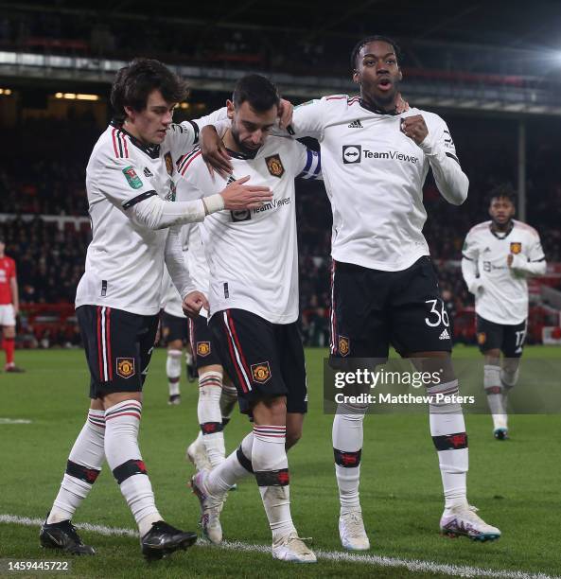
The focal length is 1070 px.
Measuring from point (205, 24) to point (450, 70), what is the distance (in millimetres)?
10053

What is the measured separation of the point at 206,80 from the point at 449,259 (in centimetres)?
1023

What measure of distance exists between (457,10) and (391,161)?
113ft

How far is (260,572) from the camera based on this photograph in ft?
14.7

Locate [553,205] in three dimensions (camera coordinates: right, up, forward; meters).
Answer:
(10.95, 3.35, 43.03)

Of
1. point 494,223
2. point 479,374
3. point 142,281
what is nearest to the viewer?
point 142,281

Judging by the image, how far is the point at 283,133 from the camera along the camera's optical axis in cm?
536

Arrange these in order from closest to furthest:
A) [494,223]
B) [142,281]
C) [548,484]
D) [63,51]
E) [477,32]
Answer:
[142,281], [548,484], [494,223], [63,51], [477,32]

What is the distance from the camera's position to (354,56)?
5.77 meters

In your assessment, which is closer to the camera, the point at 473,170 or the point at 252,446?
the point at 252,446

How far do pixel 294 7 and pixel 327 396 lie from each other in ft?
108

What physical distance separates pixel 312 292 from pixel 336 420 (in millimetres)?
25554

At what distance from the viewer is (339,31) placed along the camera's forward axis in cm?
4022

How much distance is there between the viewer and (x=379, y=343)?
216 inches

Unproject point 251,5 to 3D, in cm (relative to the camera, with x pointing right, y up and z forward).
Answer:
(-100, 965, 3647)

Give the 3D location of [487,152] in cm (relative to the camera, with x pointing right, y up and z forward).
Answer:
(866, 572, 4494)

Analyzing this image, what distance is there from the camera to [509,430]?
10.7 meters

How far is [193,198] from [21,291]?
81.9ft

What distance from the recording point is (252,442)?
5.13 metres

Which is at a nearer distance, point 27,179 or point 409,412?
point 409,412

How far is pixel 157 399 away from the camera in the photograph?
45.7ft

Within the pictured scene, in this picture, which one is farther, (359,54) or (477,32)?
(477,32)

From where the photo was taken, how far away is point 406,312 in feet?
17.8
